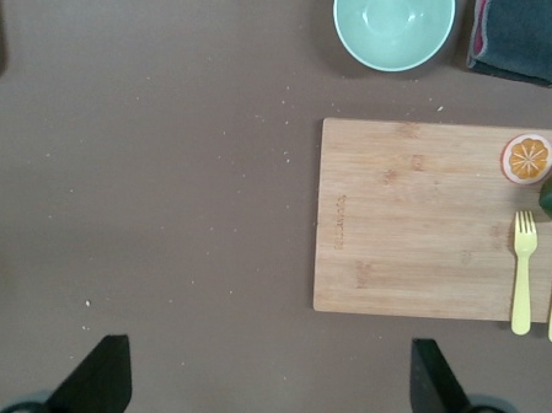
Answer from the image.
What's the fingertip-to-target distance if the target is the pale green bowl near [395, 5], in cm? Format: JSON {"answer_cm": 43.0}
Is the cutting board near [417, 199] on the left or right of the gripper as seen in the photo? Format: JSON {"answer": "right"}
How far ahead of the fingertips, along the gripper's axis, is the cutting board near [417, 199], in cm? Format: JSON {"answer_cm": 38.8}
